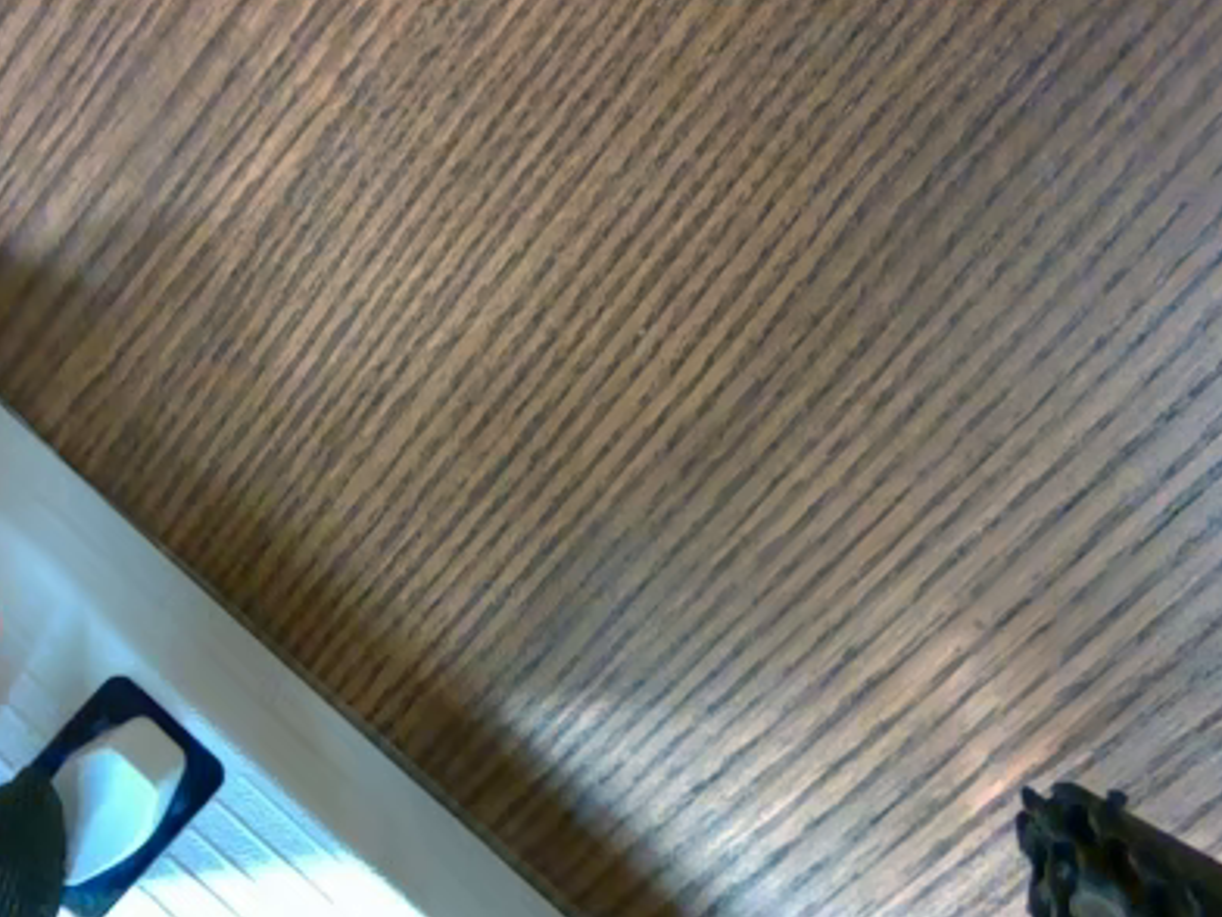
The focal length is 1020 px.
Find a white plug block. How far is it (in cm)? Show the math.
Location: (116, 778)
Opposite edges: (66, 760), (145, 839)
Span in pixels = sqrt((145 - 66)^2 + (839 - 760)^2) = 112 px
Actual span: about 1.1 cm
Distance = focal length * actual span / span in pixels = 1020 * 1.1 / 112 = 10.0 cm
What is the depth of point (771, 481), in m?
0.106
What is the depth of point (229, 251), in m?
0.112
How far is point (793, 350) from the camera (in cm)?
10.3
